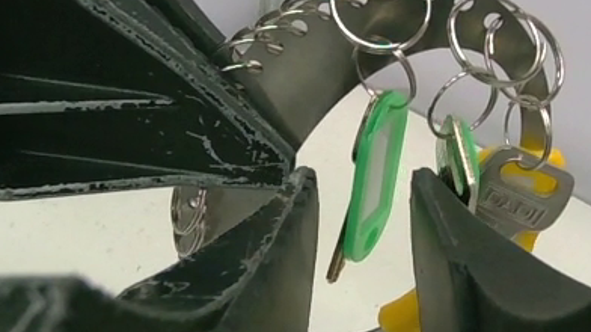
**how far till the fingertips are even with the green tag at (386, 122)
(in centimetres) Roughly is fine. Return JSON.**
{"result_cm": 1}

